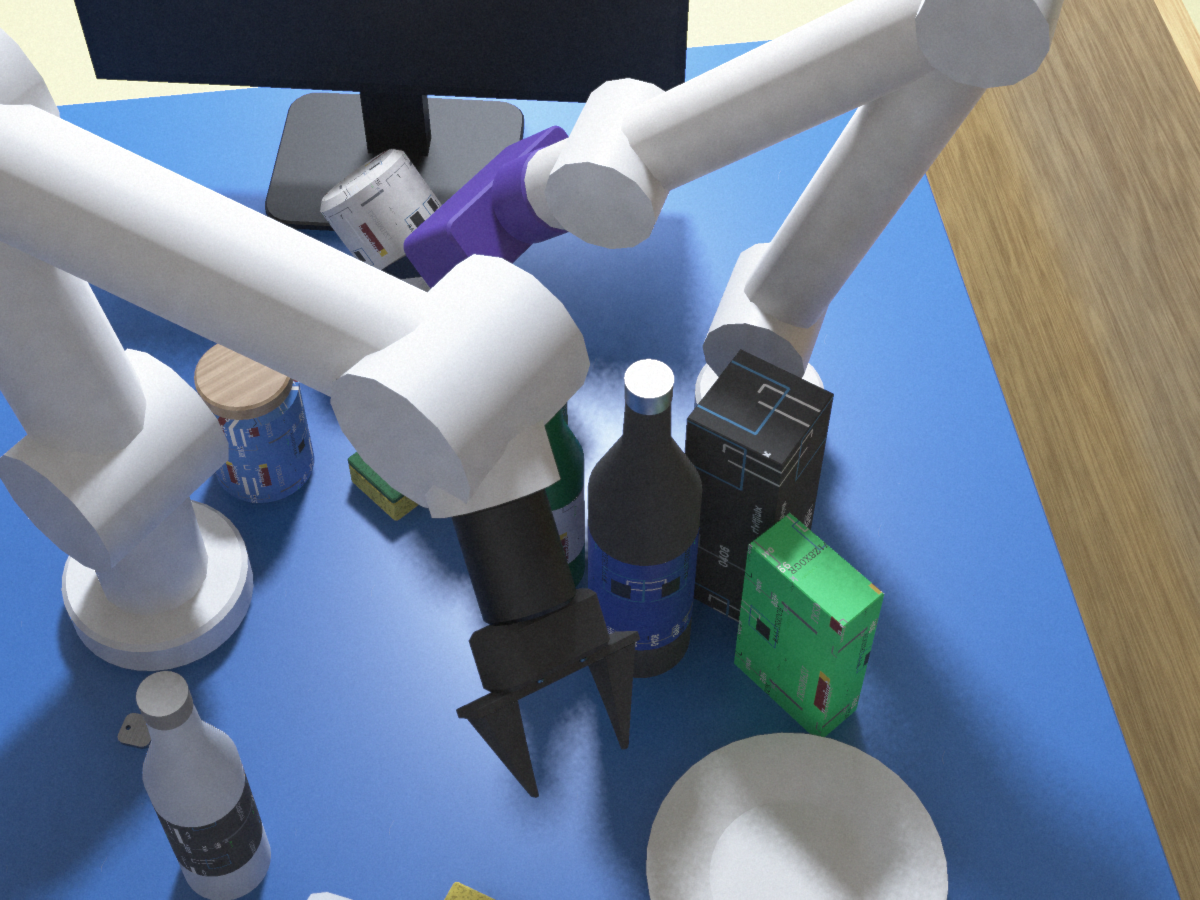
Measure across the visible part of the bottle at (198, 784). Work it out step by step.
Actual span ≈ 5.8 cm
Edge pixels: (151, 801), (243, 769)
Span in the image = √((243 - 151)² + (801 - 769)²) = 97 px
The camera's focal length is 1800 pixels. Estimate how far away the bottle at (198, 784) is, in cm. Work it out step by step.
Depth = focal length · actual span / span in the image = 1800 · 5.8 / 97 = 107.6 cm
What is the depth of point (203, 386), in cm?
132.7
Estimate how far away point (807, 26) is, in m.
1.126
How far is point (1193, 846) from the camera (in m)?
1.391
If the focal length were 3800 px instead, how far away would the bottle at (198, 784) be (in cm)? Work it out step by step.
Depth = focal length · actual span / span in the image = 3800 · 5.8 / 97 = 227.2 cm
